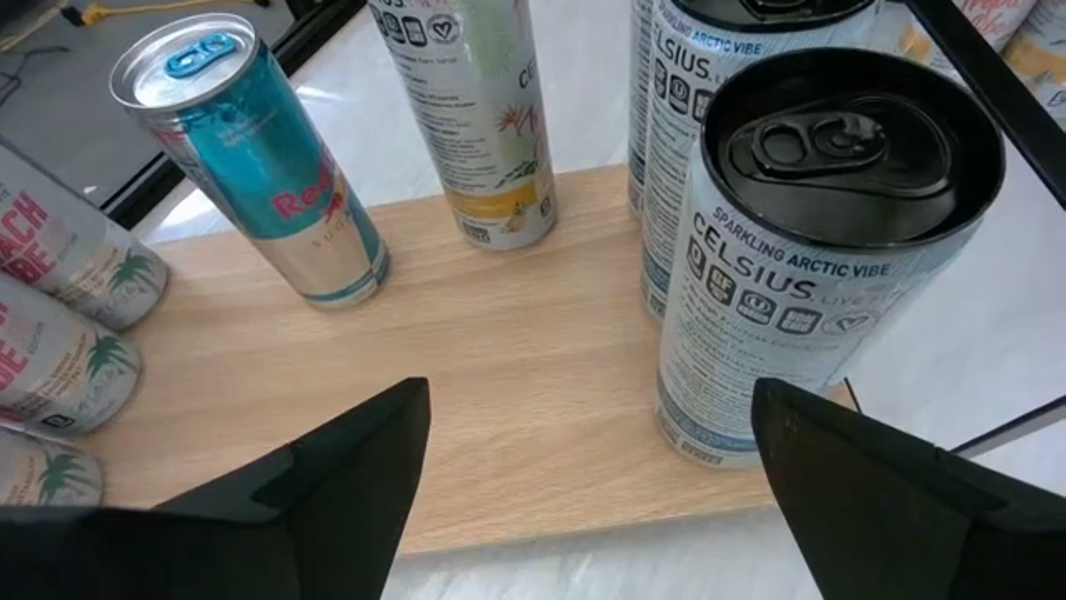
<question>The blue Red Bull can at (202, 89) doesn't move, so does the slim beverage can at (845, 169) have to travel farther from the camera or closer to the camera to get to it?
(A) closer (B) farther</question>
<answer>(B) farther</answer>
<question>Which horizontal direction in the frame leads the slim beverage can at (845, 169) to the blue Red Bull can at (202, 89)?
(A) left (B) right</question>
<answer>(A) left</answer>
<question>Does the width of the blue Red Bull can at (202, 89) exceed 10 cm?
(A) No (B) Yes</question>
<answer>(A) No</answer>
